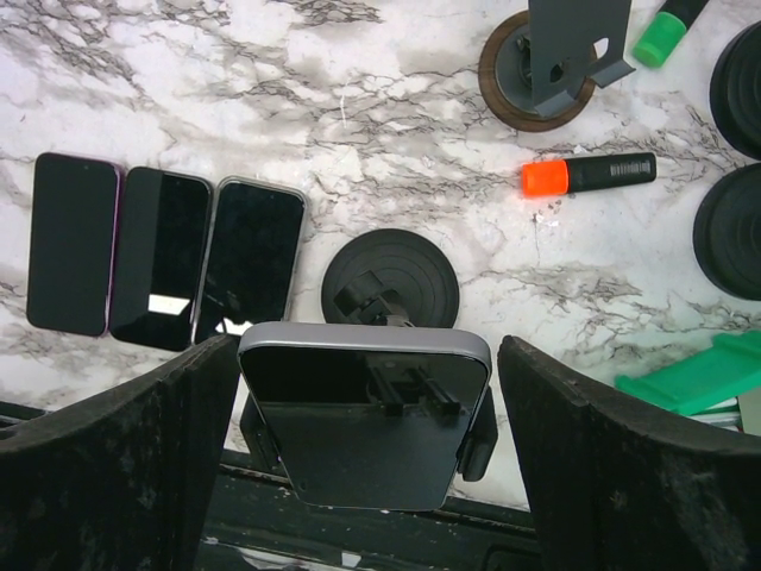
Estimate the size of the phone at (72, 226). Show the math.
Physical size ≈ 14.4 cm
Edges: (63, 331), (78, 158)
Size in pixels = √((78 − 63)² + (331 − 158)²) = 174 px
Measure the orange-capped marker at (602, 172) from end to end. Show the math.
Physical size ≈ 10.8 cm
Edges: (522, 181), (656, 167)
Size in pixels = √((656 − 522)² + (181 − 167)²) = 135 px
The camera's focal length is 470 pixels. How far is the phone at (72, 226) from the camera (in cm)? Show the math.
Depth = focal length × physical size ÷ size in pixels = 470 × 14.4 ÷ 174 = 38.9 cm
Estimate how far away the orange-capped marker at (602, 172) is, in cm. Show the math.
Depth = focal length × physical size ÷ size in pixels = 470 × 10.8 ÷ 135 = 37.6 cm
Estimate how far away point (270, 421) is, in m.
0.17
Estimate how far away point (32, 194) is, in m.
0.39
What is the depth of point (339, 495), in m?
0.21
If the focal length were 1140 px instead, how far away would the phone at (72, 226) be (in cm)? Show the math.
Depth = focal length × physical size ÷ size in pixels = 1140 × 14.4 ÷ 174 = 94.3 cm
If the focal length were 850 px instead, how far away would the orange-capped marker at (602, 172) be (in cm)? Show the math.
Depth = focal length × physical size ÷ size in pixels = 850 × 10.8 ÷ 135 = 68.0 cm
